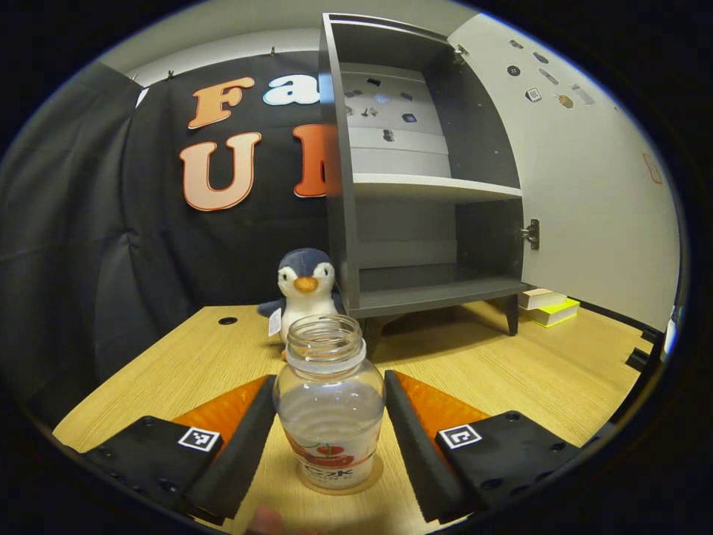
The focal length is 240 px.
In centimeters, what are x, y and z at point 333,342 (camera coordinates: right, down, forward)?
(-1.1, 4.3, 11.4)

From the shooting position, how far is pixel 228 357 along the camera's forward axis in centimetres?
39.4

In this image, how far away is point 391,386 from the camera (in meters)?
0.128

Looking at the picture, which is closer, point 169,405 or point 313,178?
point 169,405

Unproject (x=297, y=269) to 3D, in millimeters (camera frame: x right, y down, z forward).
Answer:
(-96, 3, 378)

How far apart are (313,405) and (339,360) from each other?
3.3 cm

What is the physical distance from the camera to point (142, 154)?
54.4cm

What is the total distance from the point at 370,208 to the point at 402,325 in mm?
329

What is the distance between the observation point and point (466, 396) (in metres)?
0.271

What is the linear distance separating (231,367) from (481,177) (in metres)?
0.729

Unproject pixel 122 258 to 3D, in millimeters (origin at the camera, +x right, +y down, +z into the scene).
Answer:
(-820, -43, 532)

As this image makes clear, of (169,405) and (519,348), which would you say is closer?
(169,405)

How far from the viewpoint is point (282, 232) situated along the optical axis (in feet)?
2.379

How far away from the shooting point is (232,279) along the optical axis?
2.392 feet

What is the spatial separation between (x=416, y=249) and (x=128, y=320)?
98.9cm

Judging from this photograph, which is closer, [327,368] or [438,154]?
[327,368]

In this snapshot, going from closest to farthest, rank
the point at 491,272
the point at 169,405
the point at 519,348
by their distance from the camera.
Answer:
1. the point at 169,405
2. the point at 519,348
3. the point at 491,272

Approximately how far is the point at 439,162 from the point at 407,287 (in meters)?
0.470

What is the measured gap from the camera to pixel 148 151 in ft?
1.835

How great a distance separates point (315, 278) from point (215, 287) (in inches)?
21.41

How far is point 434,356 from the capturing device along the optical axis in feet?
1.313

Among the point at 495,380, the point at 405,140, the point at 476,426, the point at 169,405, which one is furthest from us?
the point at 405,140

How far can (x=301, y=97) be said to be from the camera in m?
0.683
